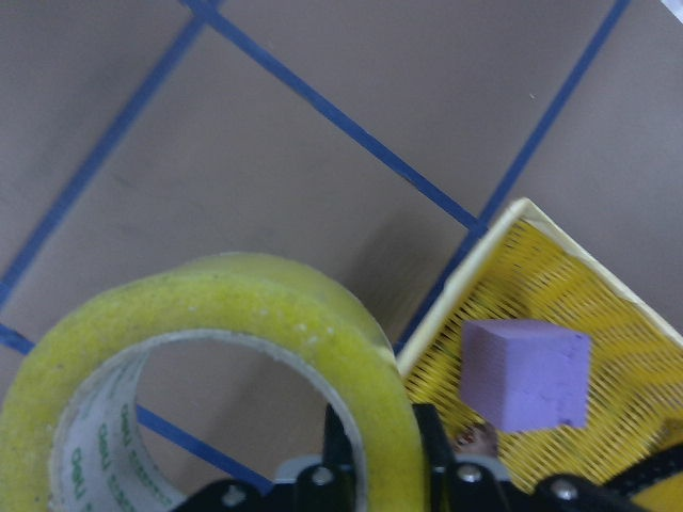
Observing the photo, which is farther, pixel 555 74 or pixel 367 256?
pixel 555 74

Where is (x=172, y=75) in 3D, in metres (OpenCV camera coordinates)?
(-0.109, -0.117, 0.315)

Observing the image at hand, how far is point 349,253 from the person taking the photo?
34.7 cm

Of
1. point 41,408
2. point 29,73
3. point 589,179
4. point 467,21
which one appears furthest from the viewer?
point 589,179

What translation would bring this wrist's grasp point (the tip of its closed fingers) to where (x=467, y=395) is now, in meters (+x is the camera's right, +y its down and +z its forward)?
(0.075, 0.038, 0.185)

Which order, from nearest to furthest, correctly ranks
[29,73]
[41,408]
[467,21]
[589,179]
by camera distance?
1. [41,408]
2. [29,73]
3. [467,21]
4. [589,179]

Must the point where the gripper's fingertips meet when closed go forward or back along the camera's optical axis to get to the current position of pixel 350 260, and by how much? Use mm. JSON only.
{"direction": "forward", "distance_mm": 187}

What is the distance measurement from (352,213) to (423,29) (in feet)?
0.457

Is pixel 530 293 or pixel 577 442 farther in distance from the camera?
pixel 577 442

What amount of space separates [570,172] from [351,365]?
1.065 ft

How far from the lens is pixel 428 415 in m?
0.148

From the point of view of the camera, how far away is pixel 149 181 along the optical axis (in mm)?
316

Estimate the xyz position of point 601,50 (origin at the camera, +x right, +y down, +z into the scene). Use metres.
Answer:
(0.199, -0.160, 0.380)

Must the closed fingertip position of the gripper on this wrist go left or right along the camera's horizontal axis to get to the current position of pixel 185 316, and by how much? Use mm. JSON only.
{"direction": "left", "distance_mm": 50}

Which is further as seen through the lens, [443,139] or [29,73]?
[443,139]

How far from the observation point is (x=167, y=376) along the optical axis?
325 millimetres

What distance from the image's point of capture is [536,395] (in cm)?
30.6

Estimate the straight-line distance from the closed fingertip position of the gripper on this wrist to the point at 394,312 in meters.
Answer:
0.198

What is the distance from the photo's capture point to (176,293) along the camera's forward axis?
118 millimetres

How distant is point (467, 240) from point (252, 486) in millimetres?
286

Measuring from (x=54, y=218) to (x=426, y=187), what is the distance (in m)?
0.244

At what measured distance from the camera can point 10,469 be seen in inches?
4.79

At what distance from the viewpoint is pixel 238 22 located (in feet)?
1.054

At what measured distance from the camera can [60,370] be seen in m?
0.119

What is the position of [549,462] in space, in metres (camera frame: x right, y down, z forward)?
(0.161, 0.160, 0.386)

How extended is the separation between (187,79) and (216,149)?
1.87 inches

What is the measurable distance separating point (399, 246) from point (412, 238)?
1.1 centimetres
